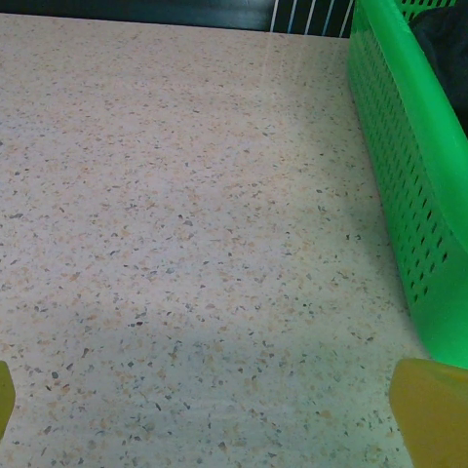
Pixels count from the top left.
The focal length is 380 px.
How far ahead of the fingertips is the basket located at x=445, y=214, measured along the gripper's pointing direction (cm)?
5.4
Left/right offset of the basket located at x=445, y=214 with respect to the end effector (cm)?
8.6 to the right
